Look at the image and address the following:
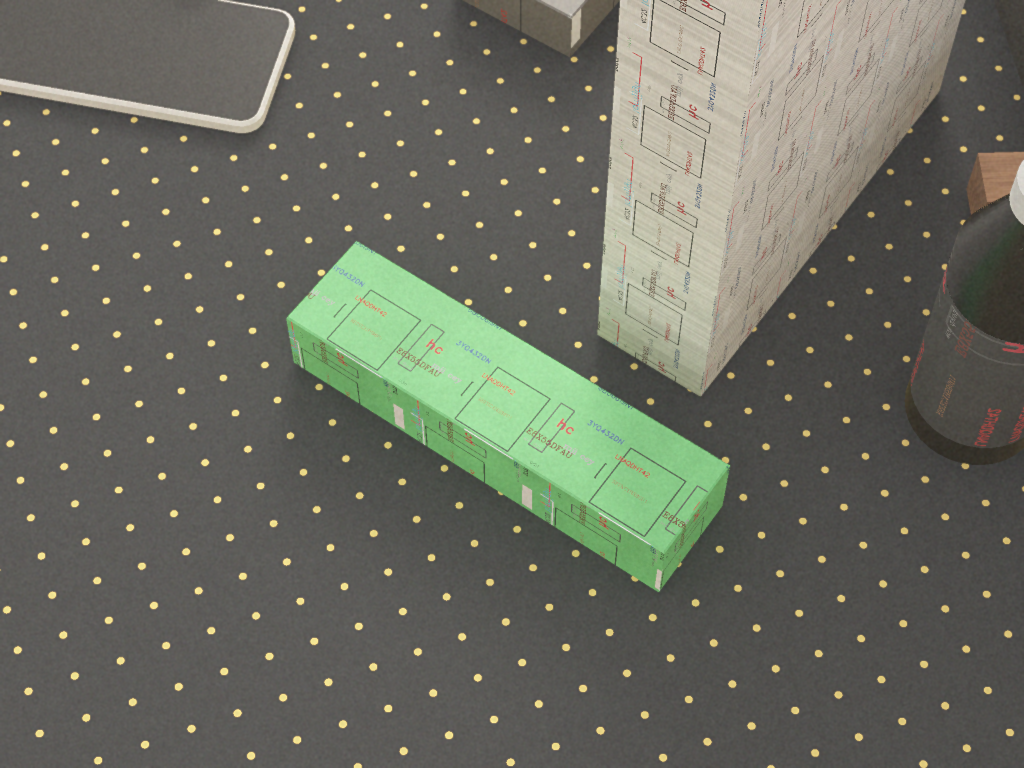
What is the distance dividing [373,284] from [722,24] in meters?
0.23

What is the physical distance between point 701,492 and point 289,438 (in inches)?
7.05

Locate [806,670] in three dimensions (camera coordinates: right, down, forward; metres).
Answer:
(0.117, 0.114, 0.801)

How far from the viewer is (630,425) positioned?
815mm

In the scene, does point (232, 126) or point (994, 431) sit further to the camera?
point (232, 126)

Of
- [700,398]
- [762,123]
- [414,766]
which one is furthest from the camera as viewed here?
[700,398]

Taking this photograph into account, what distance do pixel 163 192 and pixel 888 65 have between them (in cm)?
32.9

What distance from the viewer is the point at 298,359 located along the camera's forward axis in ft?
2.85

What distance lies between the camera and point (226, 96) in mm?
938

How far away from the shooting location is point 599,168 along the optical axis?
0.93 metres

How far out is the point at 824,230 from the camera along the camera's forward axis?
89.8 cm

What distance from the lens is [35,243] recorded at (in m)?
0.91

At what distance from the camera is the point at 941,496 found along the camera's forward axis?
2.757 feet

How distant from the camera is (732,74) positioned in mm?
686

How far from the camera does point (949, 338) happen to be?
790 millimetres

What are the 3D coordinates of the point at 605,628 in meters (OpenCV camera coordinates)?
(0.038, 0.098, 0.810)

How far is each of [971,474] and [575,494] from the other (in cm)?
17.4

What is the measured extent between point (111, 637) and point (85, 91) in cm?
27.4

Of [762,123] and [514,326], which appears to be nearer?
[762,123]

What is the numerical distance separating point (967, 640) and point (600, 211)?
254mm

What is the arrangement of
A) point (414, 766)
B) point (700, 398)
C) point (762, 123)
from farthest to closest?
point (700, 398)
point (414, 766)
point (762, 123)

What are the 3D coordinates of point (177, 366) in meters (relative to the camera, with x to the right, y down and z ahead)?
(-0.145, -0.008, 0.873)

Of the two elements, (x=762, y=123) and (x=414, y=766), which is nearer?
(x=762, y=123)
